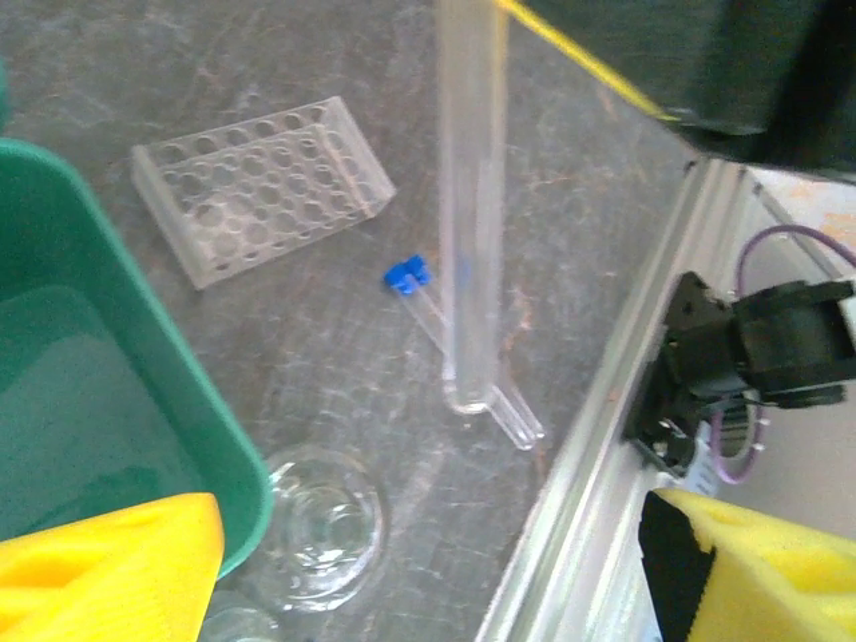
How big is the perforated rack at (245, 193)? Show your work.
Actual size ≈ 13.4 cm
Opposite edges: (158, 221), (363, 136)
Size in the image = sqrt((363 - 158)^2 + (221 - 136)^2) = 222 px
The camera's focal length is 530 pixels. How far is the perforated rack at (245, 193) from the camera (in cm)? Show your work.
Depth = focal length * actual size / size in the image = 530 * 13.4 / 222 = 32.0 cm
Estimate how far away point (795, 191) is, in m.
0.627
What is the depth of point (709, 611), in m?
0.071
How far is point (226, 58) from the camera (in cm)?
35.1
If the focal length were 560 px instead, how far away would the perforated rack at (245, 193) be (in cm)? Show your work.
Depth = focal length * actual size / size in the image = 560 * 13.4 / 222 = 33.8 cm
